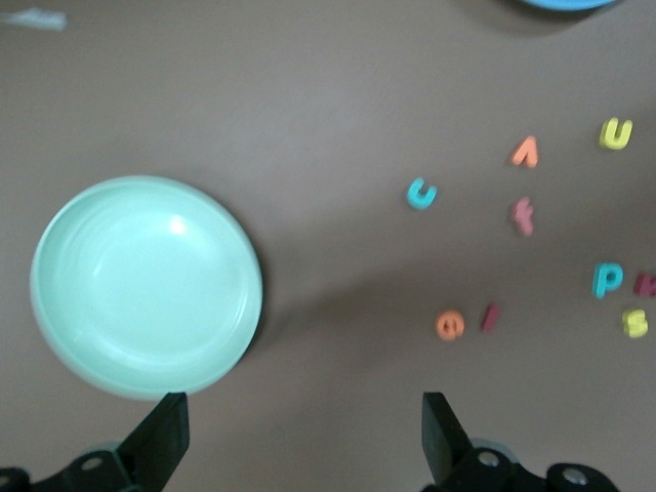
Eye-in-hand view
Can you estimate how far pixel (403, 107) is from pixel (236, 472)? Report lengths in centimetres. ~39.2 centimetres
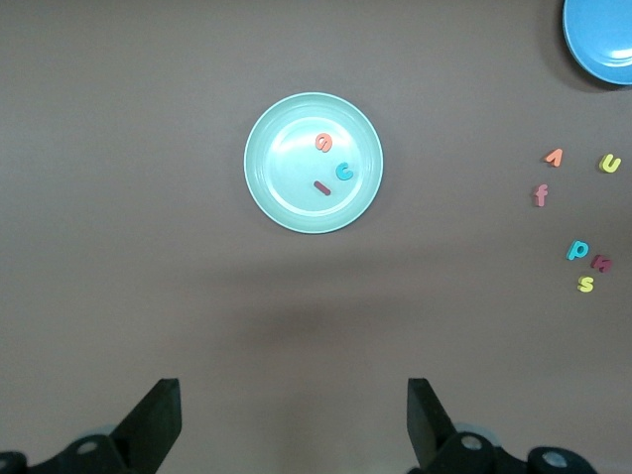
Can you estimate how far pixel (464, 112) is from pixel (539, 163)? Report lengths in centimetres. ~13.8 centimetres
